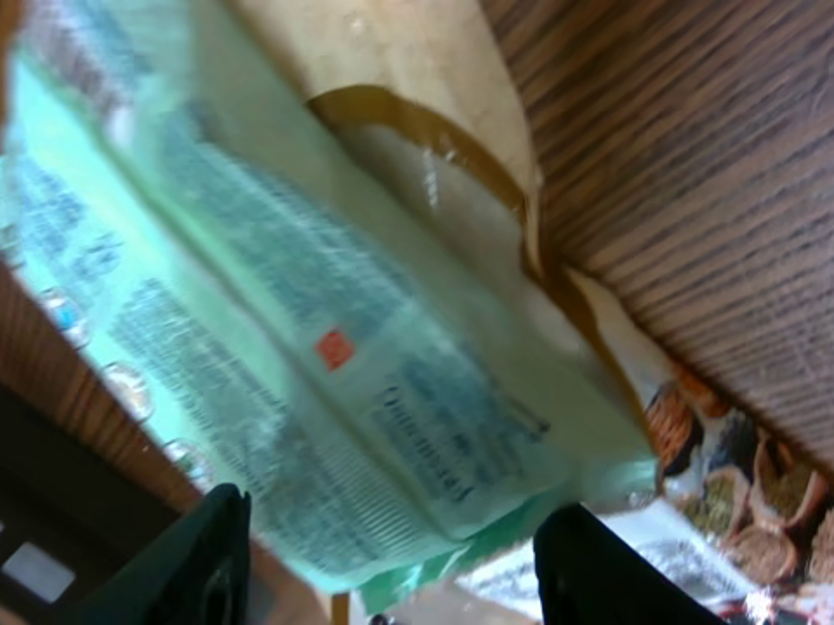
In gripper coordinates, the offset from the fingertips to the barcode at (51, 32) is 57 mm to the left, 75 mm up and 27 mm forward.
The approach-axis offset between the TCP and the pale green crinkly plastic packet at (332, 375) is 8 mm.
In my own camera frame, to point at the pale green crinkly plastic packet I have to go up.
Lining my fingers up with the pale green crinkly plastic packet takes a sideways move of 12 mm to the left.
